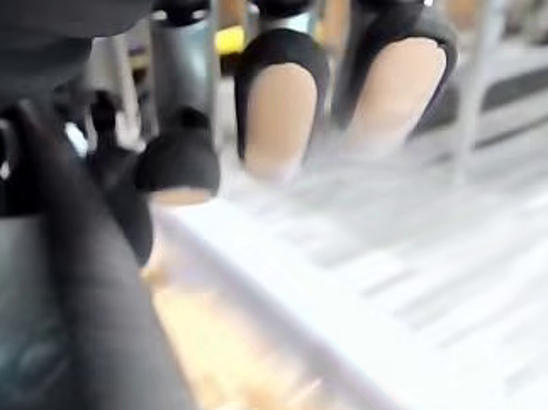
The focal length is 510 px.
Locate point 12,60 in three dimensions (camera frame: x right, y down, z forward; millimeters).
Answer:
(-31, -17, 57)

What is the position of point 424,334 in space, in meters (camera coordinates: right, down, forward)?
(0.250, 0.218, 0.939)

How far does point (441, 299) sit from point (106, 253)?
1006mm

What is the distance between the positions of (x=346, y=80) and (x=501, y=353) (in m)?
0.905

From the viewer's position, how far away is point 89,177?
0.340 ft

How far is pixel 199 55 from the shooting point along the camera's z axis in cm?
12.2

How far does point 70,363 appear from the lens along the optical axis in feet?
0.242

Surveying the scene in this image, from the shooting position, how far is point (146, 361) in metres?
0.073

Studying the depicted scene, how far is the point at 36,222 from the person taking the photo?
92 millimetres

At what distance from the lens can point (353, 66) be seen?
11.4 cm

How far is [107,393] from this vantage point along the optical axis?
6.8cm

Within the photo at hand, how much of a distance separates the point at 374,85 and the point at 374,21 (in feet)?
0.047

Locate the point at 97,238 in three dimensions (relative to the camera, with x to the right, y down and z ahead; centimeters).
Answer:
(-3.2, 0.6, 9.0)

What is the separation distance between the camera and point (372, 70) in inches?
4.39

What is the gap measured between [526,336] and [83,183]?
3.226ft

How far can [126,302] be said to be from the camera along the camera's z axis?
8.1cm
